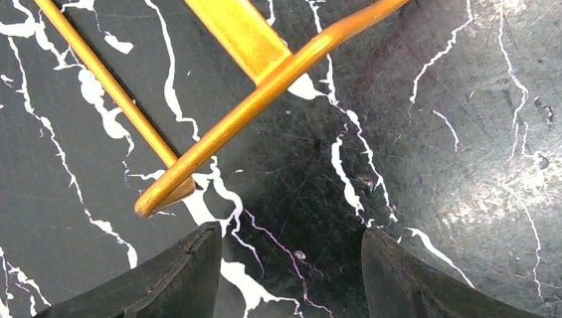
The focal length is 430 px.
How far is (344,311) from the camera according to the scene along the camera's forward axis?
154 millimetres

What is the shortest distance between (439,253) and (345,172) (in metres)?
0.043

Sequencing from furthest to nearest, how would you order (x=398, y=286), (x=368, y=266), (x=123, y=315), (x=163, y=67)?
(x=163, y=67)
(x=368, y=266)
(x=398, y=286)
(x=123, y=315)

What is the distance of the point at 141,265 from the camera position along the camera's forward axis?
0.339 feet

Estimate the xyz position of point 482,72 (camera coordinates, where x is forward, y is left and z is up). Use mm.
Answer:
(140, -66, 28)

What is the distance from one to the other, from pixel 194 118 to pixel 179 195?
0.028 meters

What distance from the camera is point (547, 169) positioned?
138 millimetres

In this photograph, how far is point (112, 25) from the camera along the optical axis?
0.523ft

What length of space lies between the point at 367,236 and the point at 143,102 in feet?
0.305

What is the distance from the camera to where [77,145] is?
0.544 ft

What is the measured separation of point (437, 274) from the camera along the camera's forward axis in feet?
0.320

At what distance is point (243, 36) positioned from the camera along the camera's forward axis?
4.17 inches

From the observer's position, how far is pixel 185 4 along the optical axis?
154mm

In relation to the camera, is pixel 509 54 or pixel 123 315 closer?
pixel 123 315

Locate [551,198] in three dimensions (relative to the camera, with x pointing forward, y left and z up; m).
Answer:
(0.139, -0.090, -0.013)

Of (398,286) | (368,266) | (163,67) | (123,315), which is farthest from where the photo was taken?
(163,67)

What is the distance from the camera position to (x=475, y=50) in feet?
0.457

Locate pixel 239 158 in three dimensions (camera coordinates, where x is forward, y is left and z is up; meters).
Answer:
(0.156, 0.015, 0.000)

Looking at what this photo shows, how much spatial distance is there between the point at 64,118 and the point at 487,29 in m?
0.154

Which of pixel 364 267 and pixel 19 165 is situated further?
pixel 19 165

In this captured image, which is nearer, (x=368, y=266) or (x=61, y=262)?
(x=368, y=266)

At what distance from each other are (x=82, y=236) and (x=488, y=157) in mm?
153
